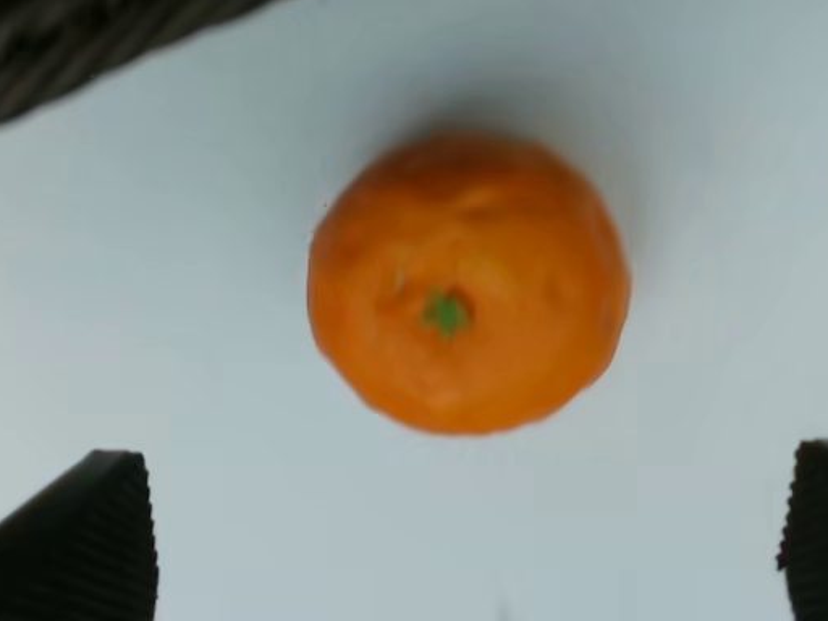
the orange mandarin depth (inches): 8
